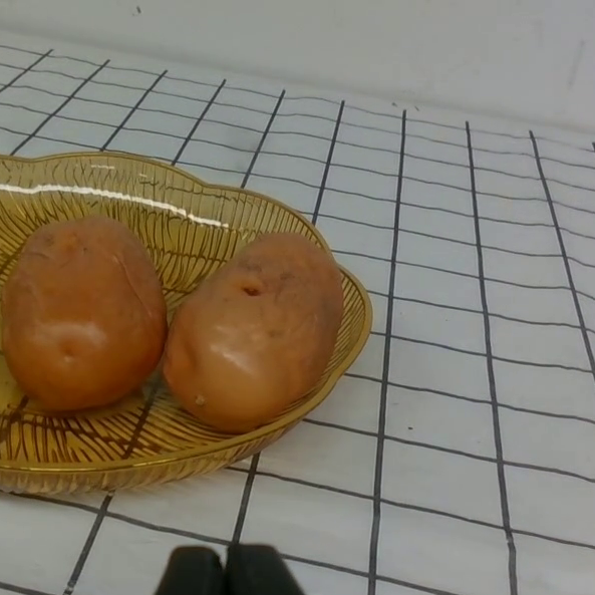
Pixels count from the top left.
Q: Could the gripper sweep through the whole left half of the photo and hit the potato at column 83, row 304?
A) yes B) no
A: A
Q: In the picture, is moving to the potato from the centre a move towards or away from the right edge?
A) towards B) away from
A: B
